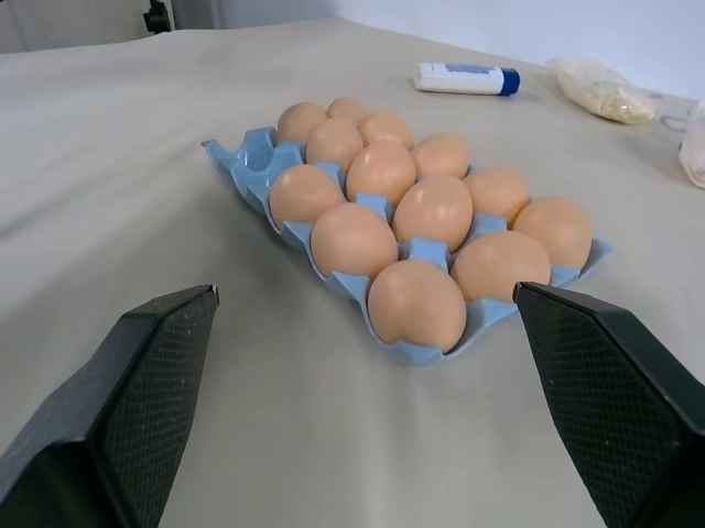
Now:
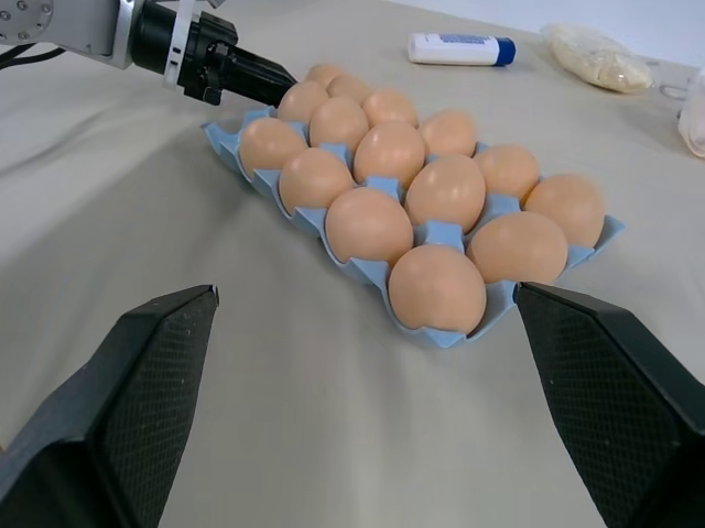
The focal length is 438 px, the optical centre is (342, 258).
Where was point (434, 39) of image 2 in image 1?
[440, 68]
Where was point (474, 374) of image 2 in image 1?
[452, 392]
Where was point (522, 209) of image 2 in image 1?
[509, 229]
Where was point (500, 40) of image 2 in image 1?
[505, 70]
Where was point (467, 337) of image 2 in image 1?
[445, 353]
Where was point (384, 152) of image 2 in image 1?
[376, 171]
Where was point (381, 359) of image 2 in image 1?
[359, 373]
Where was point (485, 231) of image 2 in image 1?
[469, 249]
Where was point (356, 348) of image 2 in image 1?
[335, 361]
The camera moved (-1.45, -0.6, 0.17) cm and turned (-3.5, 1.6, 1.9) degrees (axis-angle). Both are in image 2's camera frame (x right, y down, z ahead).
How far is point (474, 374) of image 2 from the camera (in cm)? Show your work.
Same point in image 1: (452, 392)
Lens distortion: small
Without the rotation = (452, 392) rotated by (3.5, -1.6, -1.9) degrees = (441, 359)
Shift in x = 441 − 474 = -33 px
Pixels from centre = 441 − 342 = 99 px
Depth = (focal length × move right − pixels from centre × move ahead) ÷ shift = (438 × (-1.45) − 99 × 0.17) ÷ (-33) = (-635.1 − 16.83) ÷ (-33) = -651.93 ÷ (-33) = 19.8 cm
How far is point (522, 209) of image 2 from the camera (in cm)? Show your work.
Same point in image 1: (509, 229)
Lens distortion: small
Without the rotation = (509, 229) rotated by (3.5, -1.6, -1.9) degrees = (495, 197)
Shift in x = 495 − 522 = -27 px
Pixels from centre = 495 − 342 = 153 px
Depth = (focal length × move right − pixels from centre × move ahead) ÷ shift = (438 × (-1.45) − 153 × 0.17) ÷ (-27) = (-635.1 − 26.01) ÷ (-27) = -661.11 ÷ (-27) = 24.5 cm
